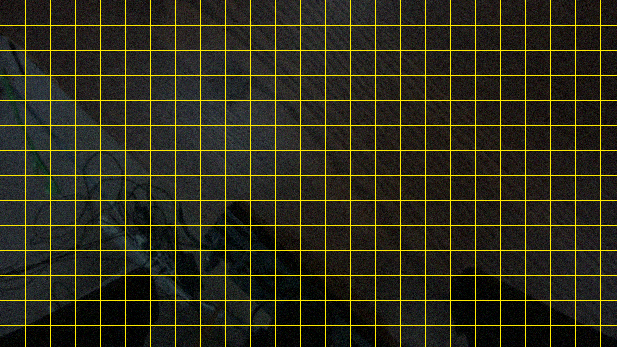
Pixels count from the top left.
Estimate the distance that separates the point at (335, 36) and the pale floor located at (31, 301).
Straight line: 261.3 cm.
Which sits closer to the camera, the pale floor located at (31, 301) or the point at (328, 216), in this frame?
The point at (328, 216) is closer to the camera.
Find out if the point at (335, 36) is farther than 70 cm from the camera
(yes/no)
No.
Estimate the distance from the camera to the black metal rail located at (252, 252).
Estimated at 35.2 cm.
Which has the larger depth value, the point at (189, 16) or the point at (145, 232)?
The point at (145, 232) is further.
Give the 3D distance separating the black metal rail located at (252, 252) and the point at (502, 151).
About 26.9 cm.
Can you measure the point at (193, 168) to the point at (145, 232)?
My estimate is 138.4 cm.
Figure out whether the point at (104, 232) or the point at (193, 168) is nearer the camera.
The point at (193, 168) is closer to the camera.
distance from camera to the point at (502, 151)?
It's 27.5 cm away.
